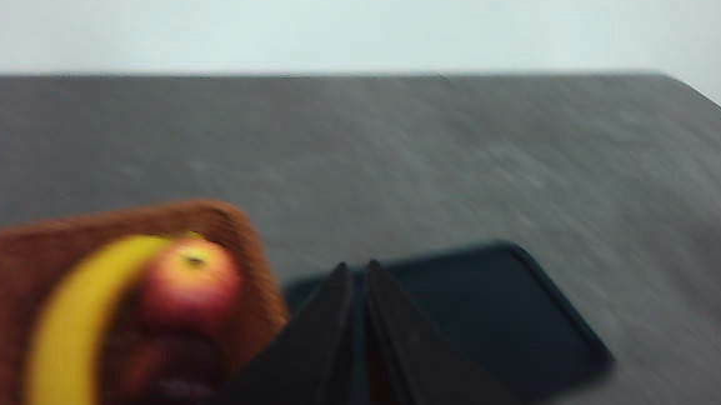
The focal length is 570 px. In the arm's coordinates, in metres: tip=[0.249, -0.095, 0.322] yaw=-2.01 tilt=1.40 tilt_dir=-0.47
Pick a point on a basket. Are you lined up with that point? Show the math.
Basket: at (13, 268)
Where the gripper would land if it went straight down: below the image
Offset right in the image ≈ -0.210 m
Offset up in the image ≈ 0.213 m
Image right, in the arm's axes = (cos(yaw), sin(yaw)) = (cos(-2.01), sin(-2.01)) = (-0.425, -0.905)
Image up, in the arm's axes = (-sin(yaw), cos(yaw)) = (0.905, -0.425)
Move = offset right × image right + offset up × image up = -0.210 × (-0.425, -0.905) + 0.213 × (0.905, -0.425) = (0.282, 0.100) m
Target = tip + move = (0.249, -0.095) + (0.282, 0.100) = (0.531, 0.005) m
Distance to move = √(0.282² + 0.100²) = 0.299 m
Lined up (within 0.02 m)? 0.299 ≥ 0.02, so no
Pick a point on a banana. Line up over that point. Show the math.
Banana: at (69, 330)
Where the gripper would land if it went straight down: below the image
Offset right in the image ≈ -0.149 m
Offset up in the image ≈ 0.163 m
Image right, in the arm's axes = (cos(yaw), sin(yaw)) = (cos(-2.01), sin(-2.01)) = (-0.425, -0.905)
Image up, in the arm's axes = (-sin(yaw), cos(yaw)) = (0.905, -0.425)
Move = offset right × image right + offset up × image up = -0.149 × (-0.425, -0.905) + 0.163 × (0.905, -0.425) = (0.211, 0.066) m
Target = tip + move = (0.249, -0.095) + (0.211, 0.066) = (0.460, -0.029) m
Distance to move = √(0.211² + 0.066²) = 0.221 m
Lined up before moving (within 0.02 m)? 0.221 ≥ 0.02, so no
